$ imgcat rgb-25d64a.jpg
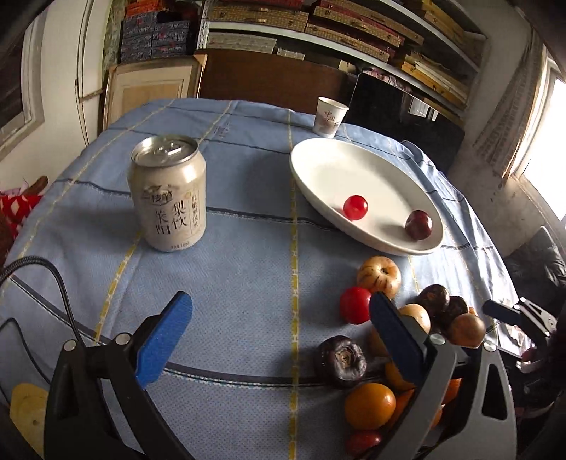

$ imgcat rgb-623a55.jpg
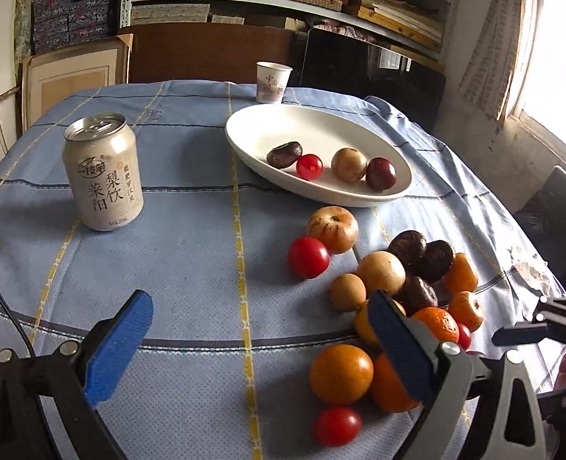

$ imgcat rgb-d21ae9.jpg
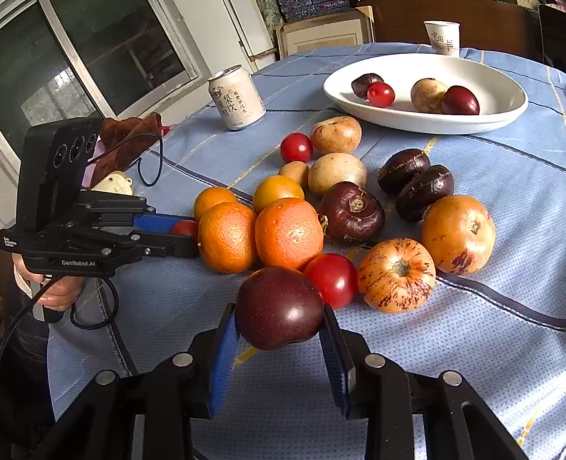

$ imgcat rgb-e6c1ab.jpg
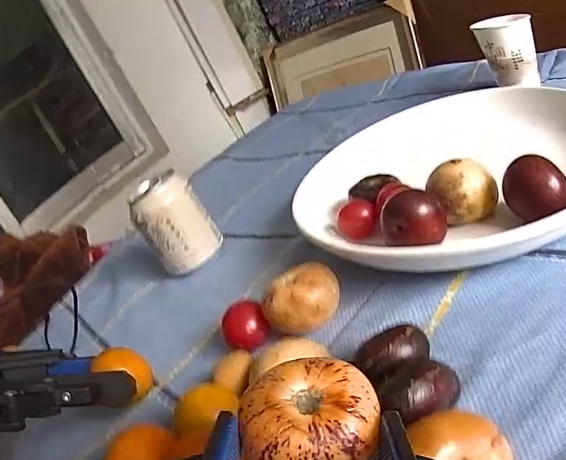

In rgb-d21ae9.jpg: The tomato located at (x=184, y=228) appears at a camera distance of 8in.
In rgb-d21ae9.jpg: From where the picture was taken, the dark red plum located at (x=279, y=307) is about 4in away.
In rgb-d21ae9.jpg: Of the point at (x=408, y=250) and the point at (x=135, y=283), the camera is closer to the point at (x=408, y=250).
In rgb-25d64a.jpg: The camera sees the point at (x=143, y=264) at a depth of 6in.
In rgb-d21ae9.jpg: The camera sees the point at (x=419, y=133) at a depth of 9in.
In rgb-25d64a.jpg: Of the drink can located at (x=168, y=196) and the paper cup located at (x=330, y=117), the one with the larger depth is the paper cup.
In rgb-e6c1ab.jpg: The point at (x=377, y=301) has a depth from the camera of 10in.
